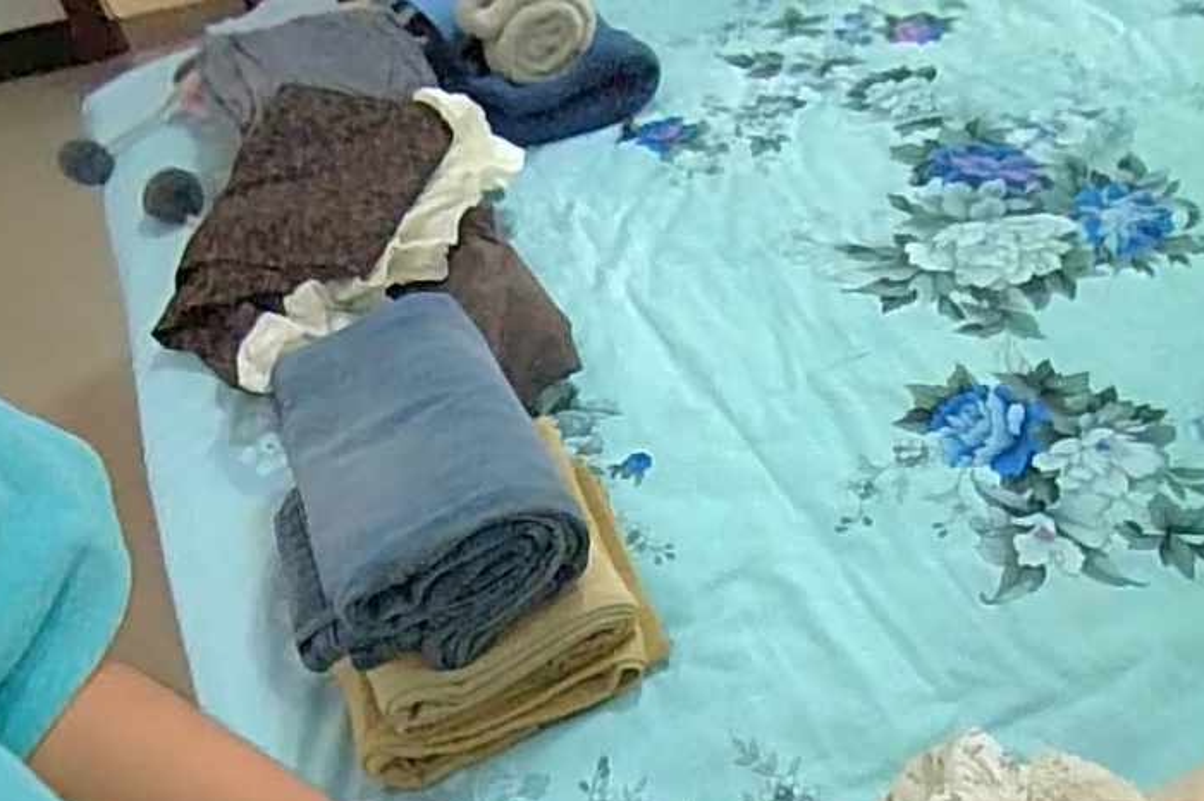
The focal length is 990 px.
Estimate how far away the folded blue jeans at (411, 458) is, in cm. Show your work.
Edge pixels: (428, 290), (431, 667)
Real size ~ 28.3 cm
Size in the image = sqrt((431 - 428)**2 + (667 - 290)**2) = 377 px
Depth = focal length * real size / size in the image = 990 * 28.3 / 377 = 74.3 cm
